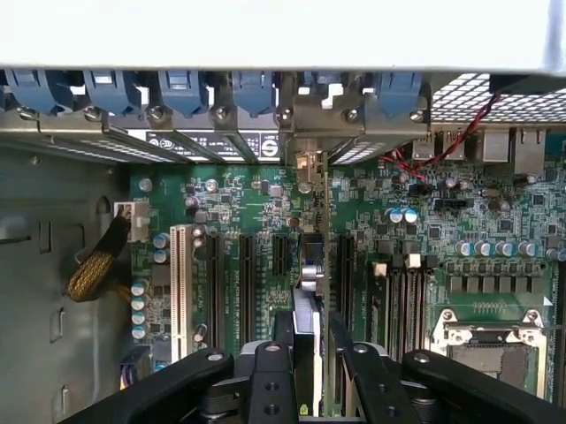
Would you say pixel column 423, row 114 or pixel column 372, row 244 is farther from the camera?
pixel column 372, row 244

Estimate the real-world distance between pixel column 423, row 114 and pixel column 372, row 244. Give it in centimeters.
12.3 cm

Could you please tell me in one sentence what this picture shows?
It shows the inside of an open computer case, with a black gripper reaching in over a green circuit board.

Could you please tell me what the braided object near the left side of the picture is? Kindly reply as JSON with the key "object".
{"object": "bundle of cables"}

What depth does the camera see pixel column 373, row 316 at in centimeters?
22.0 cm

Between the green motherboard seen at column 389, row 222 and pixel column 373, row 316, how far is it in centimeters?
6.1 cm

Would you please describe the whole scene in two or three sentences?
A green circuit board with slots, capacitors and connectors sits inside a grey metal case. A row of blue clips runs along the top, with a twisted red and black wire to the right. A black gripper reaches in from the bottom, near an upright card in the middle.

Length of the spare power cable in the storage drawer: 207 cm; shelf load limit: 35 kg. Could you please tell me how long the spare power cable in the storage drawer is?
The spare power cable is 207 cm long.

